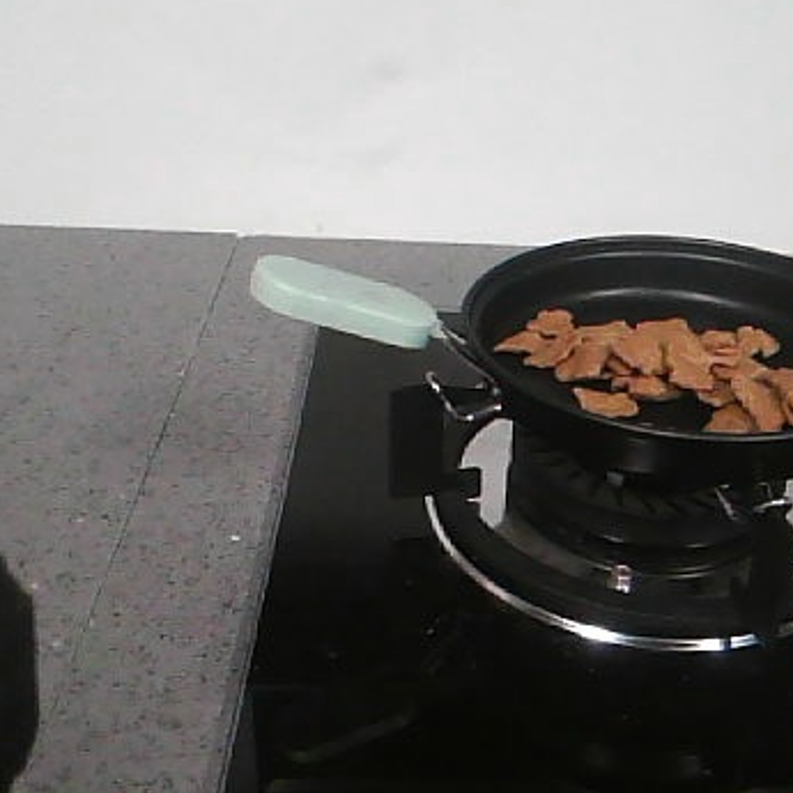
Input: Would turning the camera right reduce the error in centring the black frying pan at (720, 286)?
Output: yes
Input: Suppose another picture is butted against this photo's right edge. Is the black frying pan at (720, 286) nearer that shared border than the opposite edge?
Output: yes
